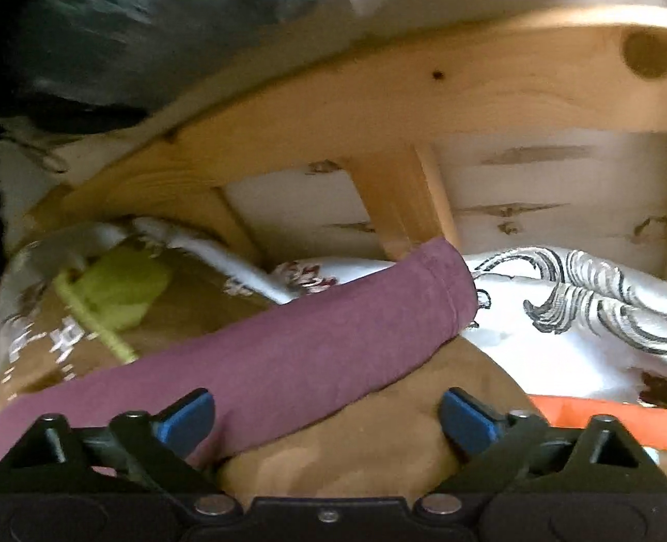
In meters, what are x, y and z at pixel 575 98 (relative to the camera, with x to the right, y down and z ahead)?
(0.095, -0.070, 0.119)

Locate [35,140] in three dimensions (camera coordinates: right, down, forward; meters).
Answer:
(-0.204, -0.095, 0.196)

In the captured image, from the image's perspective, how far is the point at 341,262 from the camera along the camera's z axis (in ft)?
0.91

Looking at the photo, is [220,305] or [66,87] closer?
[66,87]

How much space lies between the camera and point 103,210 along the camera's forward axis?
344 millimetres

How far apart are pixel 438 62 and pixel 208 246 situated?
22.6 cm

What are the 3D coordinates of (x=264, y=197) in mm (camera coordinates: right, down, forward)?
(-48, -52, 268)

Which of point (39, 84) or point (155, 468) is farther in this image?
point (39, 84)

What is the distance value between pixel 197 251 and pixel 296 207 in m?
0.09

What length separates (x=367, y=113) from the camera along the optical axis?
169mm

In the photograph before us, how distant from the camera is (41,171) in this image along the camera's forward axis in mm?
240

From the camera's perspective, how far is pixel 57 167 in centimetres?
24.0

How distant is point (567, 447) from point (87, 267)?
360 millimetres

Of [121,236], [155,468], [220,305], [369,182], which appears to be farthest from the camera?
[121,236]

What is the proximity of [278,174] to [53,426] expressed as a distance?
207mm

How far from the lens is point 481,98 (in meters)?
0.14

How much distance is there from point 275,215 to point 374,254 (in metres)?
0.08

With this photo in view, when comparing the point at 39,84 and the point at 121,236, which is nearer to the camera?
the point at 39,84

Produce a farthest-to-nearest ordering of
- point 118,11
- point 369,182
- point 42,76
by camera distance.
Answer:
point 369,182, point 42,76, point 118,11

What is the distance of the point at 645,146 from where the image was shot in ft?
0.43

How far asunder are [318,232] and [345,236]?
20 millimetres

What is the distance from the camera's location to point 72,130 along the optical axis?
0.17 meters

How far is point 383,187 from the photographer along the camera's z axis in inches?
8.27
